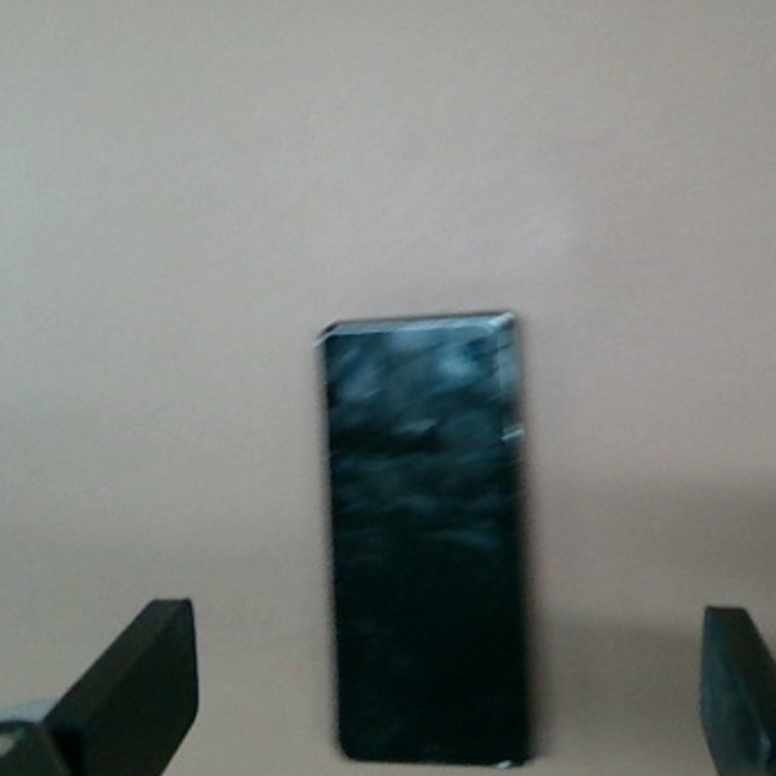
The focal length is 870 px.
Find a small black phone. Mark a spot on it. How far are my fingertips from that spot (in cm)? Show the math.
Where the fingertips would meet: pixel (457, 627), depth ≈ 16.4 cm
Small black phone: pixel (422, 389), depth ≈ 31.4 cm
Ahead = object depth − fingertip depth = 31.4 − 16.4 = 15.0 cm
Right of the fingertips ≈ -2.2 cm
Down from the fingertips ≈ -3.2 cm
Total distance = √(ahead² + right² + down²) = √(15.0² + (-2.2)² + (-3.2)²) = 15.5 cm
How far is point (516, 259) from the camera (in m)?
0.317
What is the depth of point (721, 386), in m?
0.304
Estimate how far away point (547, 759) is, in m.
0.308
